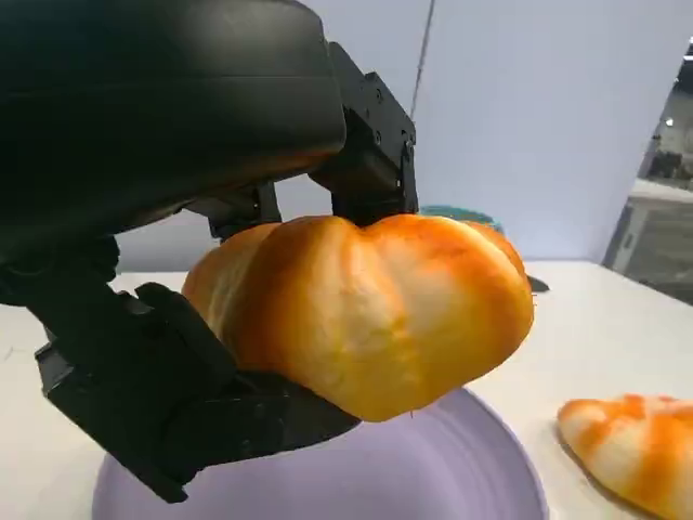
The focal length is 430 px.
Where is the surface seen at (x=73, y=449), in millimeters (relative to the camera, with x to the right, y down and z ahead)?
(-153, 103, 231)

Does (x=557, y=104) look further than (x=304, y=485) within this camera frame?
Yes

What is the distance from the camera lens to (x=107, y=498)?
0.174 meters

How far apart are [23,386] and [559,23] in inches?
23.81

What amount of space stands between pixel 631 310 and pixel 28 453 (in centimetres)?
59.7

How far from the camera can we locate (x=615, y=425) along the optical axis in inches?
9.92

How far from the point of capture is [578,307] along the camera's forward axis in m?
0.507

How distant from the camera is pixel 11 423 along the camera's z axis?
0.242m

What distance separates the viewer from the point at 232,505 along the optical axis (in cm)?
20.5

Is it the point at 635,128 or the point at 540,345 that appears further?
the point at 635,128

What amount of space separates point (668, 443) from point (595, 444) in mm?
36

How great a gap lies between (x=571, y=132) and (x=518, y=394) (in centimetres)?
39.3

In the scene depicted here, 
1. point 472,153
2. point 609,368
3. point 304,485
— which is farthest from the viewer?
point 472,153

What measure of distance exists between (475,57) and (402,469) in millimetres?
426

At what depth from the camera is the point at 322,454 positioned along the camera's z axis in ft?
0.794

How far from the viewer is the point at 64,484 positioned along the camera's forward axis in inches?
8.26

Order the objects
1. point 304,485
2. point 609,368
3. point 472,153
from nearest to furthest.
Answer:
1. point 304,485
2. point 609,368
3. point 472,153

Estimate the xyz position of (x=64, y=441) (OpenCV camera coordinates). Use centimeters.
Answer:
(-16.0, 10.1, 23.5)

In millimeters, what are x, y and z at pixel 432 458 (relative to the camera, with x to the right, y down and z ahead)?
(46, 114, 244)

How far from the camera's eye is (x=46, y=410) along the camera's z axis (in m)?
0.254

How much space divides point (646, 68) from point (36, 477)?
0.728 m

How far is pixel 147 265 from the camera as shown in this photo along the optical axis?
0.481 meters

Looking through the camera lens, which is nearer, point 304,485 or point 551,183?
point 304,485
